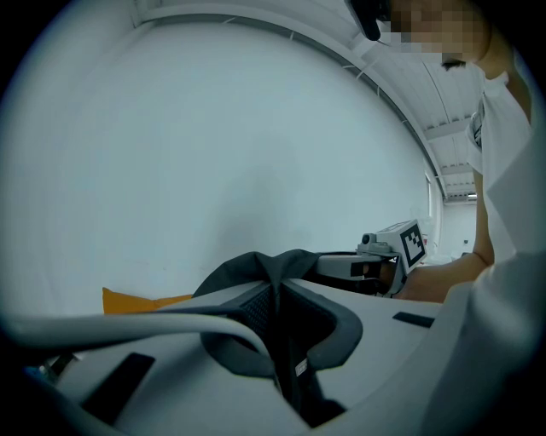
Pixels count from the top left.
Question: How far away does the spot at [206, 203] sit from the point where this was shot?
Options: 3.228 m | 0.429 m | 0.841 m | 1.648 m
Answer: 0.429 m

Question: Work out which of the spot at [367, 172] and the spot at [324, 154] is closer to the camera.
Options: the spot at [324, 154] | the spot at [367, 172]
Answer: the spot at [324, 154]

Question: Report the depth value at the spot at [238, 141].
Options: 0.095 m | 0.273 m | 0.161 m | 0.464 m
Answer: 0.464 m

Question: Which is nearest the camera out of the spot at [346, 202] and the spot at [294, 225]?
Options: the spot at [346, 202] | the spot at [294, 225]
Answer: the spot at [294, 225]

